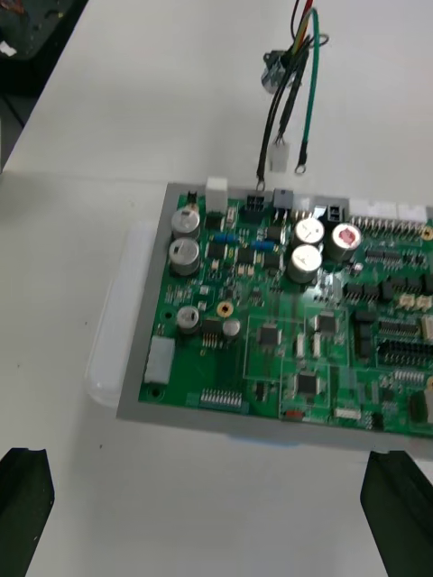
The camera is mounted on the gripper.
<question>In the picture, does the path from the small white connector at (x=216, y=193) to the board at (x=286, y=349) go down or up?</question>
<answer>down</answer>
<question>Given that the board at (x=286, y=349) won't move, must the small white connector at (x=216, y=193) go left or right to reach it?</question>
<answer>right</answer>
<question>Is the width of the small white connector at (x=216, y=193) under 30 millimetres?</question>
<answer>yes</answer>
